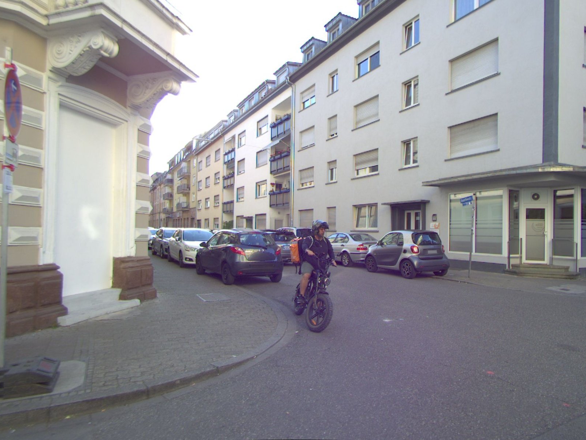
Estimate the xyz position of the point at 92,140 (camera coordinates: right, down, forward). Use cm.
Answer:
(-358, -136, 648)

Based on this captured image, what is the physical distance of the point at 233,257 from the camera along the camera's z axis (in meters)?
9.49

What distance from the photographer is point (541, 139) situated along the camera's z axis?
38.3 ft

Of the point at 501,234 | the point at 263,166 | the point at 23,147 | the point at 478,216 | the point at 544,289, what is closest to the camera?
the point at 23,147

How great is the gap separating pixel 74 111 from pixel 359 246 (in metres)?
11.0

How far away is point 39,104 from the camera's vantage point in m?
5.32

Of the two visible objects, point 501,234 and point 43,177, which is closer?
point 43,177

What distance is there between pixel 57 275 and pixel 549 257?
579 inches

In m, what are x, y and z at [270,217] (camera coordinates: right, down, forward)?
(-1.89, -0.23, 30.92)

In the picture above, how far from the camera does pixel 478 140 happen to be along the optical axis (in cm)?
1391

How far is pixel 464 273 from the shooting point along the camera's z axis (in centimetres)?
1187

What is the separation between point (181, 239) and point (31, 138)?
889 centimetres

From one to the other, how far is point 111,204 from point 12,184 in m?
1.98

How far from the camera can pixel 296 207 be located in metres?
26.5

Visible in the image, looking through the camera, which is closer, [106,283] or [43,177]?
[43,177]

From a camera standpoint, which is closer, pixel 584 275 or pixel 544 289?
pixel 544 289

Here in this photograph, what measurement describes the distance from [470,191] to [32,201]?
11.4 metres

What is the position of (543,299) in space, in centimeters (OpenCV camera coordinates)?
(547, 166, 778)

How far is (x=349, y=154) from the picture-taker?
2089 centimetres

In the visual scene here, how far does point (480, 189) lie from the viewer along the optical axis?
13.7 m

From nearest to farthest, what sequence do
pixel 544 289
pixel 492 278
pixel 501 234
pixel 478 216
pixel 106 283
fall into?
pixel 106 283 → pixel 544 289 → pixel 492 278 → pixel 501 234 → pixel 478 216

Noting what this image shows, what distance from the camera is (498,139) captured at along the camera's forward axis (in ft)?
42.7

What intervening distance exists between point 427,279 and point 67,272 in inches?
351
